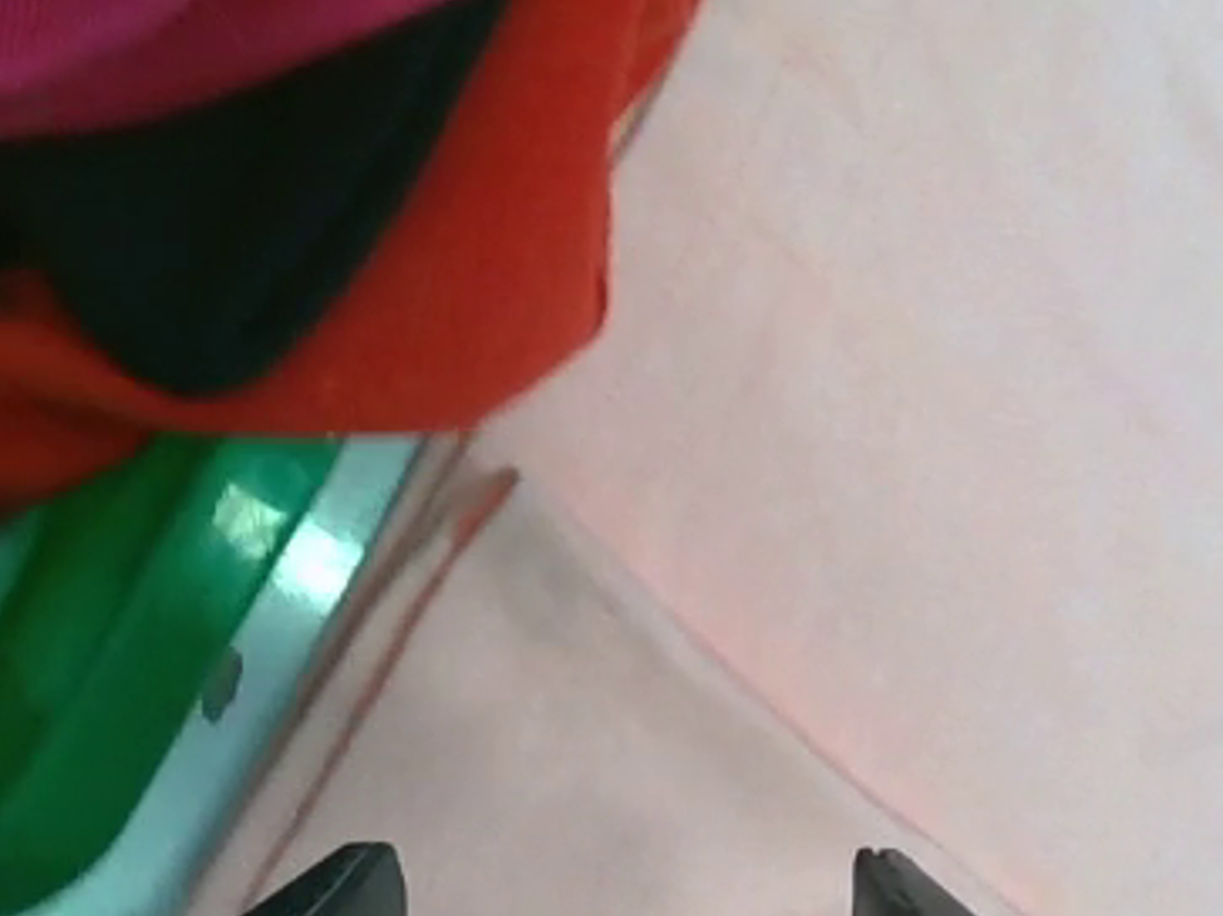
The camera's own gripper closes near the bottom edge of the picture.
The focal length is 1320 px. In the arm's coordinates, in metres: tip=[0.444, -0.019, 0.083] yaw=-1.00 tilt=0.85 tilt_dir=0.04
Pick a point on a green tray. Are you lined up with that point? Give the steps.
Green tray: pixel (5, 786)
Where the gripper would land if lowered straight down: (411, 755)
Offset right in the image ≈ -0.061 m
Offset up in the image ≈ 0.014 m (measured parallel to the ground, though from here the point appears below the landing spot)
Image right, in the arm's axes = (cos(yaw), sin(yaw)) = (cos(-1.00), sin(-1.00)) = (0.540, -0.841)
Image up, in the arm's axes = (-sin(yaw), cos(yaw)) = (0.841, 0.540)
Move = offset right × image right + offset up × image up = -0.061 × (0.540, -0.841) + 0.014 × (0.841, 0.540) = (-0.021, 0.059) m
Goal = tip + move = (0.444, -0.019) + (-0.021, 0.059) = (0.423, 0.040) m
Distance to move = √((-0.021)² + 0.059²) = 0.063 m
Lined up (within 0.02 m)? 0.063 ≥ 0.02, so no
